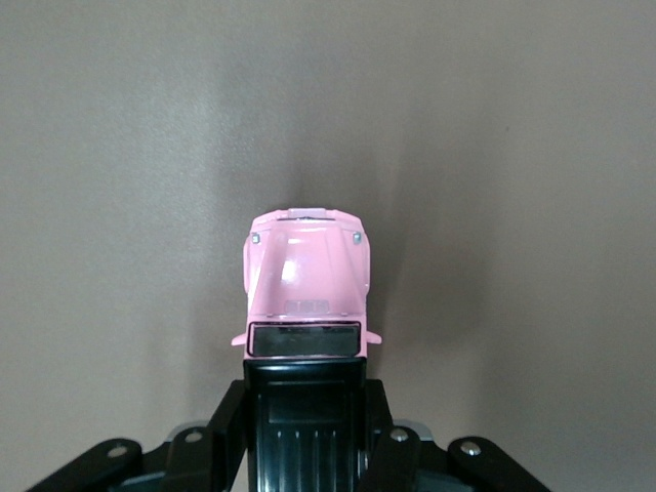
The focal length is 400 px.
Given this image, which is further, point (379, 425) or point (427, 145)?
point (427, 145)

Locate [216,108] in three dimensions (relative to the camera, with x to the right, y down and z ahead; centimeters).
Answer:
(-5.0, -6.2, 17.2)

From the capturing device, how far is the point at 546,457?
8.30 inches

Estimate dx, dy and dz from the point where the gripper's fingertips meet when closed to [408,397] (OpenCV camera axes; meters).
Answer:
(0.049, 0.011, 0.034)

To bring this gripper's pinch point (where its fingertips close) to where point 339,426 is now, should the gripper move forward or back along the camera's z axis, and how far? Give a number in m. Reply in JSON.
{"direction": "back", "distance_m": 0.026}

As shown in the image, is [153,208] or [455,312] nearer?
[153,208]

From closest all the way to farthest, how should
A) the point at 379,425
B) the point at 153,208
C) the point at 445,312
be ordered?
the point at 379,425 < the point at 153,208 < the point at 445,312

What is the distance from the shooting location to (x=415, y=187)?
0.186 meters

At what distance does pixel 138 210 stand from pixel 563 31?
0.211 metres

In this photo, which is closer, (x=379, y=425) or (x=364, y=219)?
(x=379, y=425)

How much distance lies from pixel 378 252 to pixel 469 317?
57mm

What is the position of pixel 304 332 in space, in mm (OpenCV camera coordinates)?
(-10, 30, 144)

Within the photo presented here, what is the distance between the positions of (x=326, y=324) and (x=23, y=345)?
139mm

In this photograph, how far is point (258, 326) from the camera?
0.145 meters

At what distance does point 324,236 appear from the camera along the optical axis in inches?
5.84

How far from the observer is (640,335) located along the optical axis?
0.684 feet

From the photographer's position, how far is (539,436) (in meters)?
0.209

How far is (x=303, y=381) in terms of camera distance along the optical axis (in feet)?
0.451

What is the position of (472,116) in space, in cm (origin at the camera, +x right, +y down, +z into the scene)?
(6.6, -6.3, 18.5)

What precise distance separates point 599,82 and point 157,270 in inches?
8.88

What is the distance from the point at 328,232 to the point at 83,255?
0.111 metres

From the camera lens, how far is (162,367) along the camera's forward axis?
0.600ft

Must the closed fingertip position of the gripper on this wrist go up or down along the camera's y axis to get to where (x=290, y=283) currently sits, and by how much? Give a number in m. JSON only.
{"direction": "up", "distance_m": 0.050}

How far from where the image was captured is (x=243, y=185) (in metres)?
0.177

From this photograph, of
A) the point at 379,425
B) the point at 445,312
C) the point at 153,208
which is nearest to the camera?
the point at 379,425

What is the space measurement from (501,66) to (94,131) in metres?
0.184

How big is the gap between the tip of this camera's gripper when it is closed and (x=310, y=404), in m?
0.028
